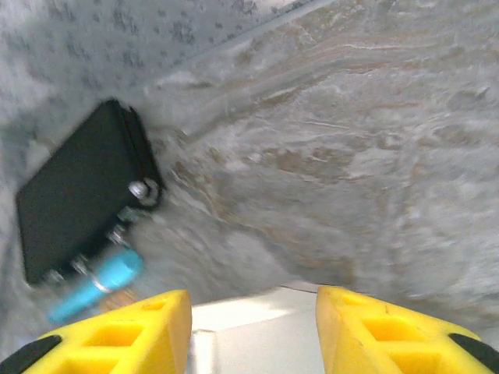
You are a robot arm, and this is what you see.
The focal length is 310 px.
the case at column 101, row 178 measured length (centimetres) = 30
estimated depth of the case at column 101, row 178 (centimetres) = 46
